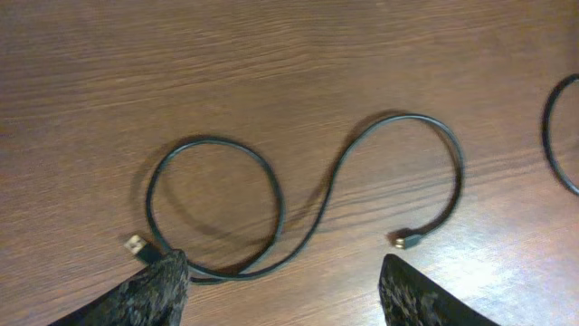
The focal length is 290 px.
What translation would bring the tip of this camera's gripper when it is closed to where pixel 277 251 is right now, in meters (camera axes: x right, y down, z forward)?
(-0.012, 0.051, 0.190)

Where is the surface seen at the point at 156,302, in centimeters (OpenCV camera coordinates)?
(-3.3, 3.4, 7.1)

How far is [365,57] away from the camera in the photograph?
1.069 ft

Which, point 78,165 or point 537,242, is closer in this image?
point 78,165

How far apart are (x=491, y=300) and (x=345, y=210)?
204 mm

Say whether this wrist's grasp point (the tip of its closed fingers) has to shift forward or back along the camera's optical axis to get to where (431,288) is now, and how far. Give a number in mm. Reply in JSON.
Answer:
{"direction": "back", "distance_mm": 25}

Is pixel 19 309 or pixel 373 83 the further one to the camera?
pixel 373 83

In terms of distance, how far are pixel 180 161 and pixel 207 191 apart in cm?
3.8

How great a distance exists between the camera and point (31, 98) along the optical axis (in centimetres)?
25.4

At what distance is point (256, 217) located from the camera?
0.933ft

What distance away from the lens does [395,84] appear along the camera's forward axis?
33.1 centimetres

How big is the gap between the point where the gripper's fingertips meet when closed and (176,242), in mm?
204

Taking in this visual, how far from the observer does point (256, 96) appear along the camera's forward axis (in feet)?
0.972

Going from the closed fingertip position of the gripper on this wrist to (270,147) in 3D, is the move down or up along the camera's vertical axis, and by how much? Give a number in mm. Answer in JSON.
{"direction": "up", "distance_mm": 50}

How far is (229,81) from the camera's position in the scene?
0.292 metres

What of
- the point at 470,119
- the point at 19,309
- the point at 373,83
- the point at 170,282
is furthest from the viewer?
the point at 470,119

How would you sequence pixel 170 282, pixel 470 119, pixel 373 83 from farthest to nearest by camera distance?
pixel 470 119, pixel 373 83, pixel 170 282

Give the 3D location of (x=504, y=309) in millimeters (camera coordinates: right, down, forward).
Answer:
(244, 166, 332)

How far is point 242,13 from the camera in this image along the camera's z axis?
0.990 ft

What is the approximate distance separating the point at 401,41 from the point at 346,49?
7.0cm

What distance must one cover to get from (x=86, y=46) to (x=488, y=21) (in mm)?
456

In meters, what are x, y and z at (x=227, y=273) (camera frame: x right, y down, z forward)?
(-0.059, 0.102, 0.272)

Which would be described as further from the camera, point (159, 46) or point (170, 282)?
point (159, 46)

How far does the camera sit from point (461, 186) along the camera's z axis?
331mm

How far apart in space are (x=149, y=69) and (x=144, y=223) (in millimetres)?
144

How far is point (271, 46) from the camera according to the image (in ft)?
0.999

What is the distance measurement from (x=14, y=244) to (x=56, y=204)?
1.71 inches
